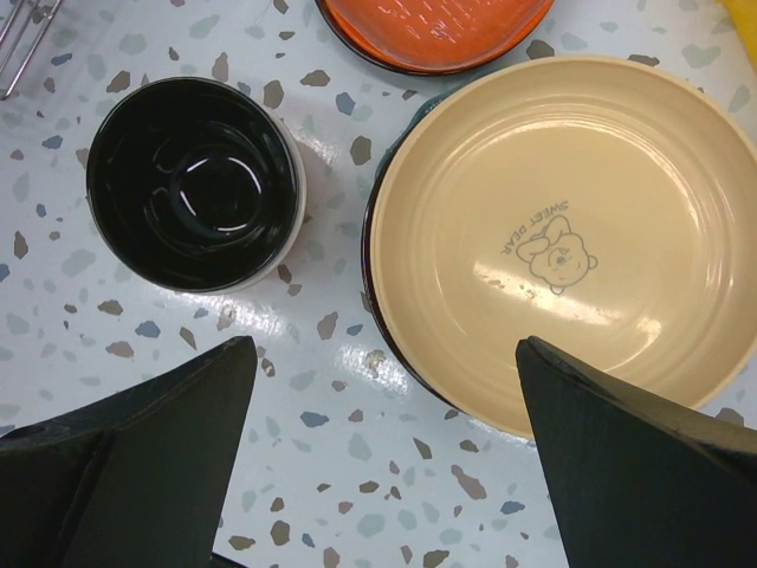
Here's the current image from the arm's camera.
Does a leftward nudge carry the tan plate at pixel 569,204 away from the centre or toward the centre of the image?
toward the centre
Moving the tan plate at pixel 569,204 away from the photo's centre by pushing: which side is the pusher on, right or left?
left
